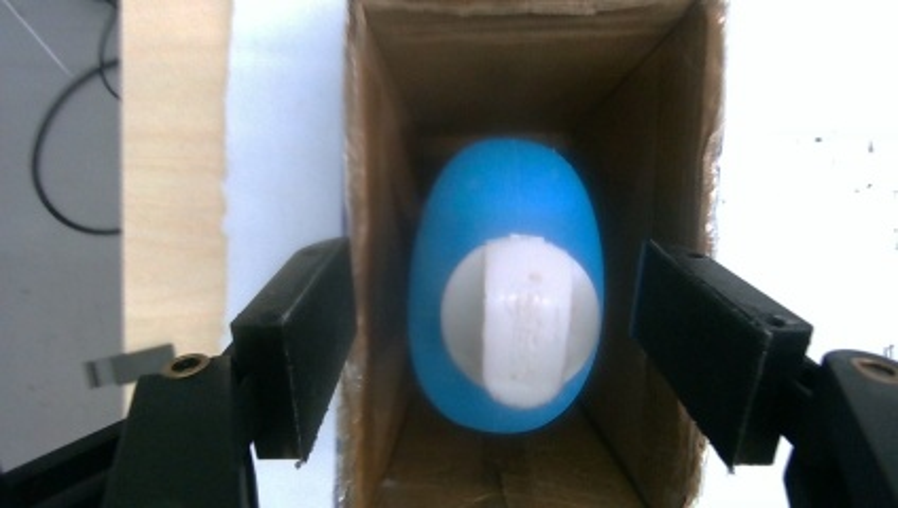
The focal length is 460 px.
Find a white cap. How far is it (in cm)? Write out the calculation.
Pixel: (519, 312)
Endpoints: (463, 260), (575, 373)
Size in the image = √((575 − 463)² + (373 − 260)²) = 159 px
True size ≈ 3.2 cm
Depth = focal length × true size ÷ size in the image = 460 × 3.2 ÷ 159 = 9.3 cm
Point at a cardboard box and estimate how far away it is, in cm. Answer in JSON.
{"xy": [585, 75], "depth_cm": 17.2}
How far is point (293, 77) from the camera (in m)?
0.295
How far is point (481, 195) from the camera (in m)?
0.121
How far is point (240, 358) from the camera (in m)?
0.070
